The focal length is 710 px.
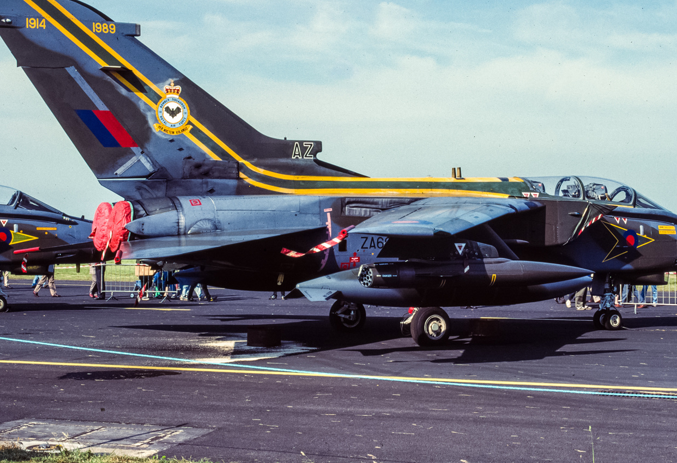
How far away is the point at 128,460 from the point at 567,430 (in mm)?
4416

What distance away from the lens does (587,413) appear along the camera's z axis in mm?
8277

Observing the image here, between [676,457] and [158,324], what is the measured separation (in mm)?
14448

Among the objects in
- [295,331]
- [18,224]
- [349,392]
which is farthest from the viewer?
[18,224]

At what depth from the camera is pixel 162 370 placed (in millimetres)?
11657

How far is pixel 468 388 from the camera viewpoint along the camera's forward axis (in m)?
9.94

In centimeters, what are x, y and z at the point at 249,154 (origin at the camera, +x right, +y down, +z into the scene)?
(-199, -174, 1608)

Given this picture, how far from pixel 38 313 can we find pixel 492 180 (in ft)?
47.3

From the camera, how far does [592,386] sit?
9.96 meters

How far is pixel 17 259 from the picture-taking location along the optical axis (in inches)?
845

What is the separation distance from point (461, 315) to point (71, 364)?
12.4 metres

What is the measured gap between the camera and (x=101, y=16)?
1602cm

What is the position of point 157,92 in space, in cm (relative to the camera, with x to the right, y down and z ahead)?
(-403, -310, 1600)

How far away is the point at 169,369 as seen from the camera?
38.4 feet

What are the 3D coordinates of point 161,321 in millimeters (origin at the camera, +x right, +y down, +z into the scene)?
(-4823, 2440, 19588)

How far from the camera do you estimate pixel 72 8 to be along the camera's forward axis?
52.3 feet

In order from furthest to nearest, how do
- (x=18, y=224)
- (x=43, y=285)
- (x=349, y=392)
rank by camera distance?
(x=43, y=285) > (x=18, y=224) > (x=349, y=392)

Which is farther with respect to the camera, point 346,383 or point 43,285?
point 43,285

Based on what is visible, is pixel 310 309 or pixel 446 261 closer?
pixel 446 261

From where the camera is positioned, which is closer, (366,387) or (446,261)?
(366,387)

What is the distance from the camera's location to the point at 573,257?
1600 cm

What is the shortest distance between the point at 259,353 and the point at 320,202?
363cm

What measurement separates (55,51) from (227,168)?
452 centimetres
